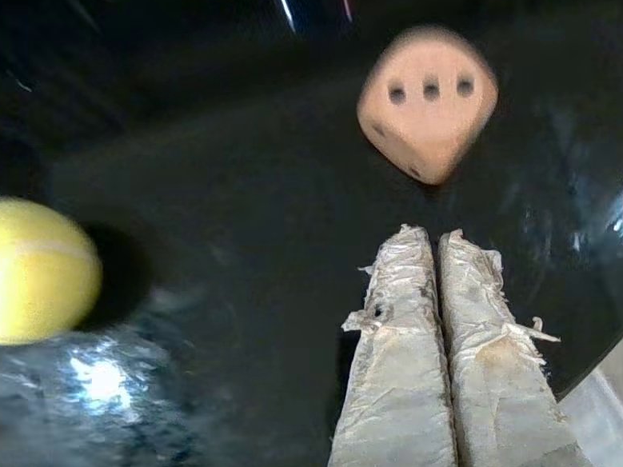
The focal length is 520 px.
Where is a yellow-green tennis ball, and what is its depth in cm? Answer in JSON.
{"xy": [1, 268], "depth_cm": 21.3}
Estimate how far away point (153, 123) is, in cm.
27.8
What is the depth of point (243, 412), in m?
0.265
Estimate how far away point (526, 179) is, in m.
0.277
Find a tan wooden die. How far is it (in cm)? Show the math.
Pixel: (428, 103)
Edge pixels: (374, 66), (478, 135)
Size in the image = √((478 − 374)² + (135 − 66)²) = 125 px
Real size ≈ 5.7 cm
Distance from the camera = focal length × real size ÷ size in the image = 520 × 5.7 ÷ 125 = 23.7 cm
